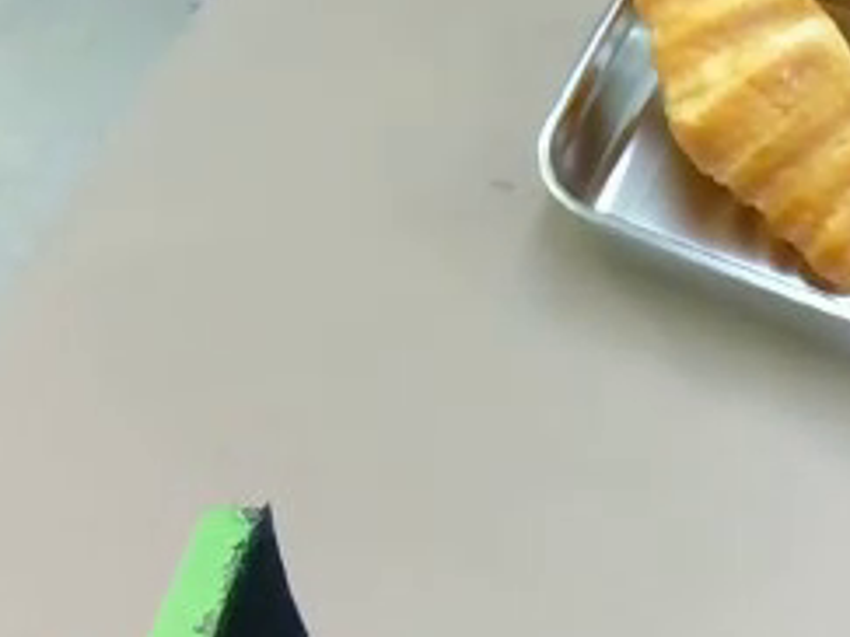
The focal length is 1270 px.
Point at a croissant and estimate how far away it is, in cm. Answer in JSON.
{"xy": [767, 106], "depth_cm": 42.4}
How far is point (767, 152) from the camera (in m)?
0.427
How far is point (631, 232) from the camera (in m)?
0.428
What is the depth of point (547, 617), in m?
0.407
